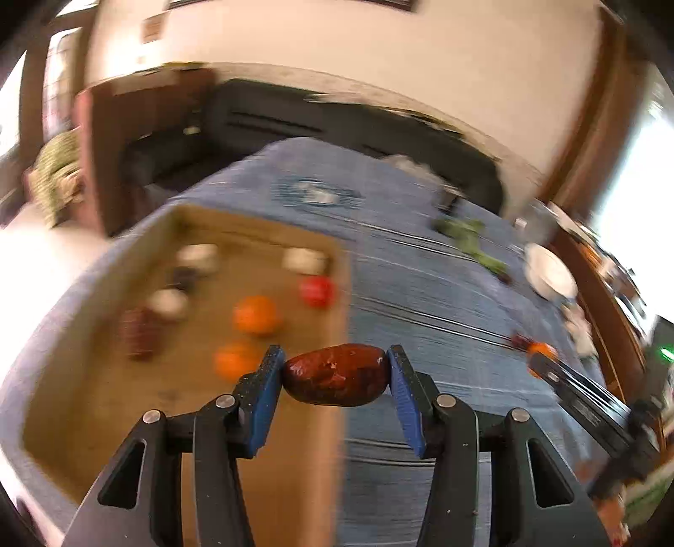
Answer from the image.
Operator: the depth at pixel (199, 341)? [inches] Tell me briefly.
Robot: The camera sees pixel (199, 341) at a depth of 7.2 inches.
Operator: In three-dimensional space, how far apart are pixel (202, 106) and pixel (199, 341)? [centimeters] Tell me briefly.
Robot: A string stretched from pixel (202, 106) to pixel (199, 341) would measure 168.4 centimeters.
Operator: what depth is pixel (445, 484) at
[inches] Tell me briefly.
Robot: Pixel (445, 484) sits 1.7 inches from the camera.
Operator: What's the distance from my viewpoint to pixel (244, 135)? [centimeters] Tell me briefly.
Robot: The estimated depth of pixel (244, 135) from the camera is 123.1 centimeters.
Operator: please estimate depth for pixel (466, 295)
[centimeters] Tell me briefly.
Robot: The range from the camera to pixel (466, 295) is 34.1 centimeters.
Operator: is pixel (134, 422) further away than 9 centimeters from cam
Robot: yes
